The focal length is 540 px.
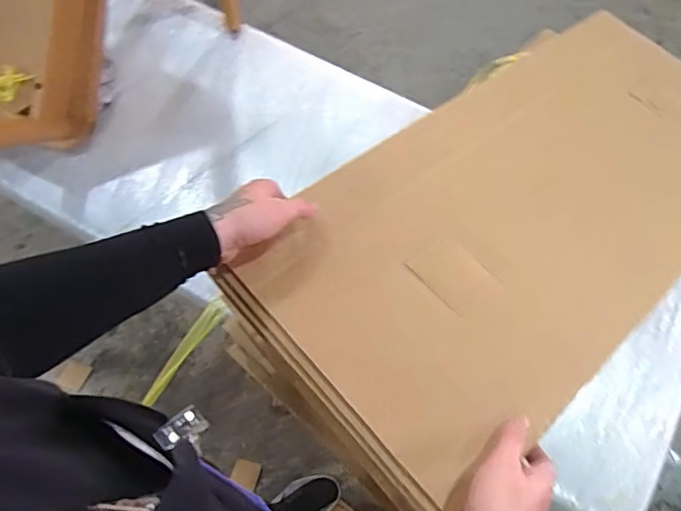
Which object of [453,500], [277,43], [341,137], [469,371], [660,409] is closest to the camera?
[453,500]

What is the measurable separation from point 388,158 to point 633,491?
55.9 cm

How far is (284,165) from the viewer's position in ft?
3.115

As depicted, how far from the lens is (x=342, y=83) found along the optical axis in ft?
3.362

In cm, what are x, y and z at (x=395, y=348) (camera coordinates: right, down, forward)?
(5.4, 9.0, 51.5)

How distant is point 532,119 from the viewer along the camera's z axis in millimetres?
680

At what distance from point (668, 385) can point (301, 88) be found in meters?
0.797

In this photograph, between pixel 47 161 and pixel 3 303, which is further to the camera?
pixel 47 161

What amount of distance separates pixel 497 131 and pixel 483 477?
0.429 metres

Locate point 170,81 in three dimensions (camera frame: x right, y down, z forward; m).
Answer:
(-0.310, -0.320, 1.036)

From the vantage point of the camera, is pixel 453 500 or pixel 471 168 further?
pixel 471 168

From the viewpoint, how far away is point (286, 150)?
96.1 centimetres

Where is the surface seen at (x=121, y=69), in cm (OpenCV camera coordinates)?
(-40.8, -35.0, 106.8)

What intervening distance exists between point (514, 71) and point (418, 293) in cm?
37.9

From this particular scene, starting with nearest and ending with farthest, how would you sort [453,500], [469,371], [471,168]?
1. [453,500]
2. [469,371]
3. [471,168]

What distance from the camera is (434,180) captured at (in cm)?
62.3

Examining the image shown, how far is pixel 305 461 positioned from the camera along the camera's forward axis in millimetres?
1375

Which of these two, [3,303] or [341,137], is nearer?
[3,303]

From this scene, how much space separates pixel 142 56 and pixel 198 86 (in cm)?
14.5

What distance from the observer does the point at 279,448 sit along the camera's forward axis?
1397 mm

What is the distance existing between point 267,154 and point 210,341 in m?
0.752

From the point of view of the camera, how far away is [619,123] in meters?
0.688

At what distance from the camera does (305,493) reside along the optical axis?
4.383 feet
